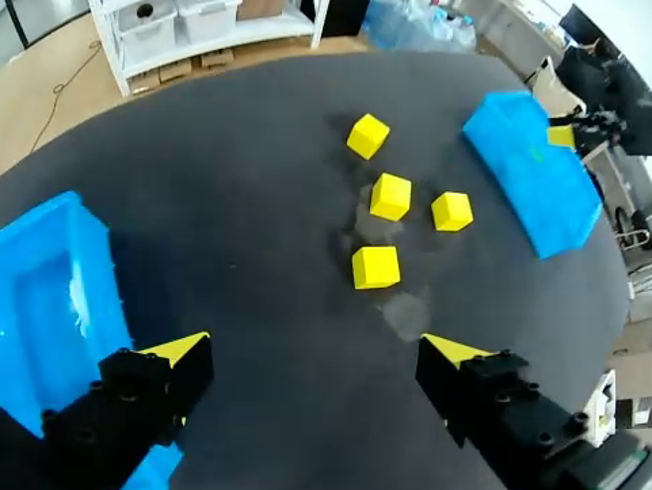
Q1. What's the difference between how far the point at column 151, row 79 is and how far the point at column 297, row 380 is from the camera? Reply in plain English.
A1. 853 mm farther.

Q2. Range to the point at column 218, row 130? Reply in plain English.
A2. Somewhere near 270 mm.

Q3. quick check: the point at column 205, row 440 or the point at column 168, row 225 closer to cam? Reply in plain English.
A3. The point at column 205, row 440 is closest.

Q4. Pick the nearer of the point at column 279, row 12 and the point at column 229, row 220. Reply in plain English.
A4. The point at column 229, row 220, I think.

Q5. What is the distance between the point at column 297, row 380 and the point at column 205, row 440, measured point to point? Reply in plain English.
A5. Roughly 96 mm.

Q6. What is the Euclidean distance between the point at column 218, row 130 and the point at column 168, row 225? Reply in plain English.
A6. About 116 mm.

